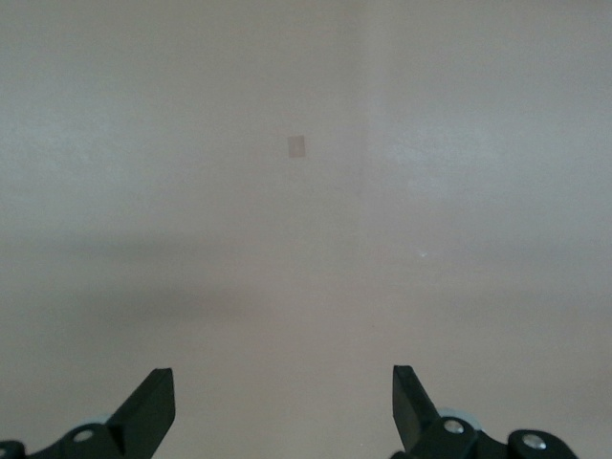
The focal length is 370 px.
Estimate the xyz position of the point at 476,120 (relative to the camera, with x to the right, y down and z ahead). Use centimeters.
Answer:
(24.2, -16.4, 53.2)

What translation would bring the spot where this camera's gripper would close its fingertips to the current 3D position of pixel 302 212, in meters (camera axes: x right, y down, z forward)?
(0.001, -0.092, 0.373)

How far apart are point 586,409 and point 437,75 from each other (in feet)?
1.912

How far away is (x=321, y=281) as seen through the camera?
21.73 inches

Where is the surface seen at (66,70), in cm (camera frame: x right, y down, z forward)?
(-33.0, -22.2, 49.9)

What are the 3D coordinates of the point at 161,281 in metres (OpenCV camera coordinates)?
(-0.217, 0.070, 0.542)

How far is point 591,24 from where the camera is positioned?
52.4cm

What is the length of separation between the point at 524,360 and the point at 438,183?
318mm

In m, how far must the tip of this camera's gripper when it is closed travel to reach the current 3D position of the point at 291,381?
0.438

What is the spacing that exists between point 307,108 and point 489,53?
0.270m

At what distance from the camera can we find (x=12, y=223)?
521 mm

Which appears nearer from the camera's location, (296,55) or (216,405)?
(296,55)

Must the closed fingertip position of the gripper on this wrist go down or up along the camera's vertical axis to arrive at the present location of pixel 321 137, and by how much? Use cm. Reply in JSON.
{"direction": "up", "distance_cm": 19.9}

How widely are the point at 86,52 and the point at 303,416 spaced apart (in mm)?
613

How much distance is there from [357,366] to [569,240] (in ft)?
1.240

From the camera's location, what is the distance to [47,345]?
545 mm

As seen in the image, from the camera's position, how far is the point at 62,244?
1.732ft

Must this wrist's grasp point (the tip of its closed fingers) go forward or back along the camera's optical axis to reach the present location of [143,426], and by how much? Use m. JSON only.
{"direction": "back", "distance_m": 0.041}

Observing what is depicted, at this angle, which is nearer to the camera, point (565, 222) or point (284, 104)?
point (284, 104)

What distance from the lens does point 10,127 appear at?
1.656 feet

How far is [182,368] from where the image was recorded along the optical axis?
56.0cm

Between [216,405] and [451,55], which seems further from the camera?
[216,405]

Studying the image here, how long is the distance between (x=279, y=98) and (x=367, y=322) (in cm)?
35.3

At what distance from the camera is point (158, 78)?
50.6cm

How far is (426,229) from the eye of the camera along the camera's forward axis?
549mm
